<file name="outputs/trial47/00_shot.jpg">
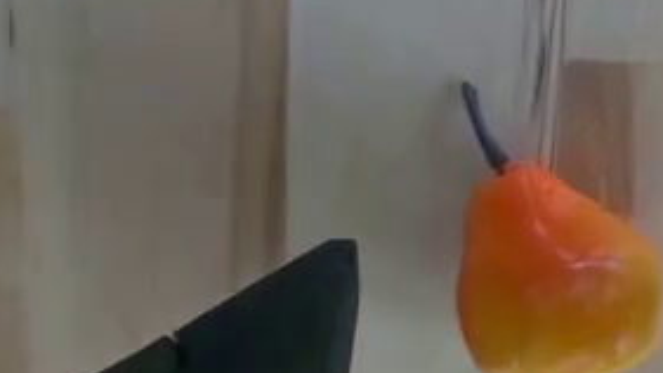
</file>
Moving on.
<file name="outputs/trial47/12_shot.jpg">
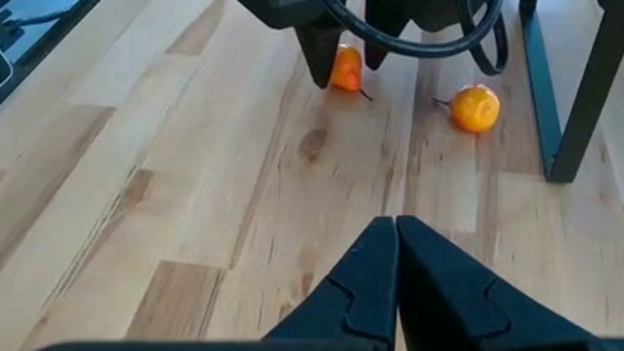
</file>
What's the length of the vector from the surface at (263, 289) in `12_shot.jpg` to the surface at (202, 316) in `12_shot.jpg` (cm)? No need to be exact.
3 cm
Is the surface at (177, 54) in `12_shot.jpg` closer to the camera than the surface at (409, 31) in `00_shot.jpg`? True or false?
false
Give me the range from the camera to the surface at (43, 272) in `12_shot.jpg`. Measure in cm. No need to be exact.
29 cm
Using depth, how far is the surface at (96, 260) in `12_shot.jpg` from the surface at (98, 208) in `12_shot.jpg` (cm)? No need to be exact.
4 cm
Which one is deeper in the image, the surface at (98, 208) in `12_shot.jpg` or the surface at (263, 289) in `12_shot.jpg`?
the surface at (98, 208) in `12_shot.jpg`
